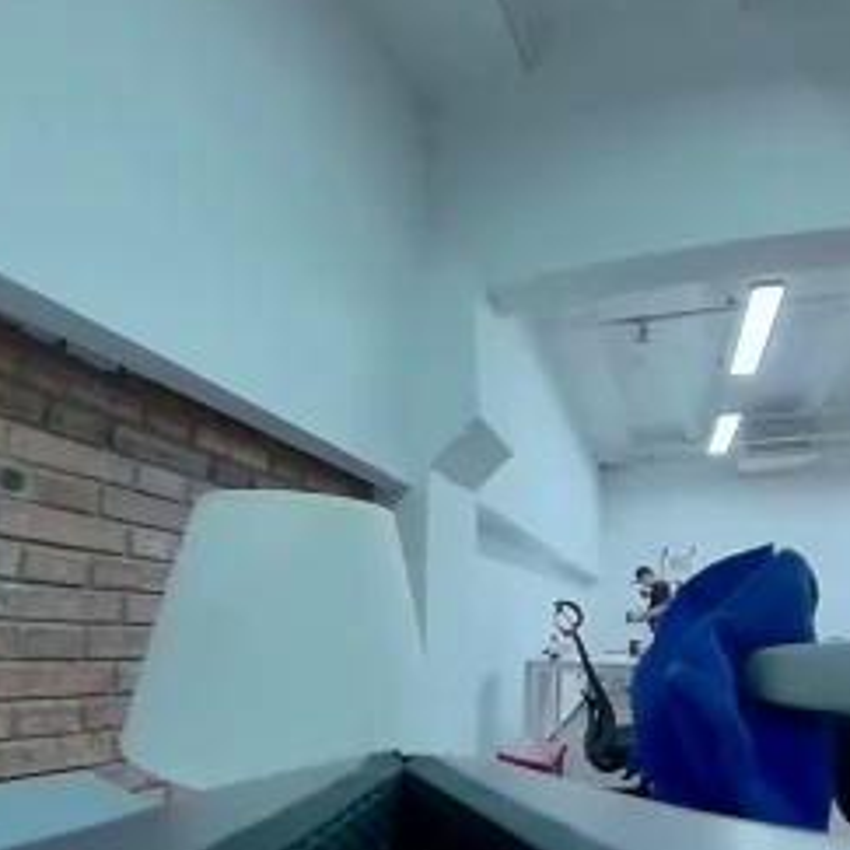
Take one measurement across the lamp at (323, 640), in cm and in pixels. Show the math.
True size: about 16.4 cm
Edge pixels: (152, 640), (418, 640)
Apparent size = 418 - 152 = 266 px
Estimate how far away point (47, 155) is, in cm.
61.5
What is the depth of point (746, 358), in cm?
355.3
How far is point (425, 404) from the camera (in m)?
1.655
